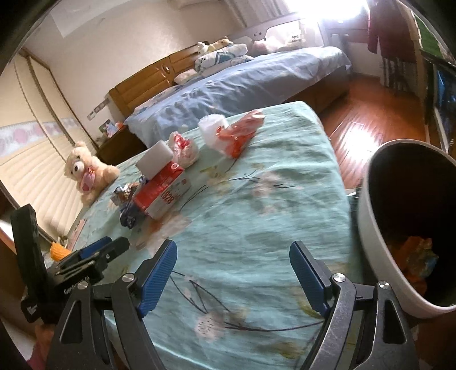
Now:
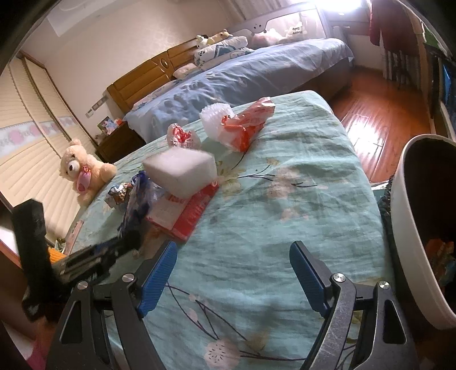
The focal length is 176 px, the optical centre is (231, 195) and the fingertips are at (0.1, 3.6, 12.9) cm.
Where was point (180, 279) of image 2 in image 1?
[178, 264]
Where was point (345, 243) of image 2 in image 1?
[315, 233]
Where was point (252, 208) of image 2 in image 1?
[239, 205]
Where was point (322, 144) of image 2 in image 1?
[303, 151]
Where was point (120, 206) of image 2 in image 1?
[124, 204]
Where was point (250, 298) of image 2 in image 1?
[235, 277]
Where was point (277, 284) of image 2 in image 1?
[257, 265]
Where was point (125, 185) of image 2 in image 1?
[130, 186]
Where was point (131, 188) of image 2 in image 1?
[135, 188]
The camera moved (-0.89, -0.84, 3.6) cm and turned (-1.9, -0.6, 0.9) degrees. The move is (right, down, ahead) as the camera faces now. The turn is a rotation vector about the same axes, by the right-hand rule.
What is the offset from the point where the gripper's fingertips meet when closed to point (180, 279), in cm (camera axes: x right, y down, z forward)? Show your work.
In image 1: (178, 264)
Lens distortion: too large to triangulate
Depth ≈ 15.4 cm
Right of the camera ≈ -5.1 cm
Down from the camera ≈ 8.3 cm
Offset = (right, down, depth) - fingertips = (-5.1, 8.3, 15.4) - (0.1, 3.6, 12.9) = (-5.2, 4.7, 2.5) cm
Between the fingers? no
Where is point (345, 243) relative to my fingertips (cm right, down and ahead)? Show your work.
In image 1: (315, 233)
Lens distortion: too large to triangulate
Depth ≈ 11.4 cm
Right of the camera ≈ 9.0 cm
Down from the camera ≈ 3.8 cm
Offset = (right, down, depth) - fingertips = (9.0, 3.8, 11.4) - (0.1, 3.6, 12.9) = (8.9, 0.2, -1.5) cm
Between the fingers? no
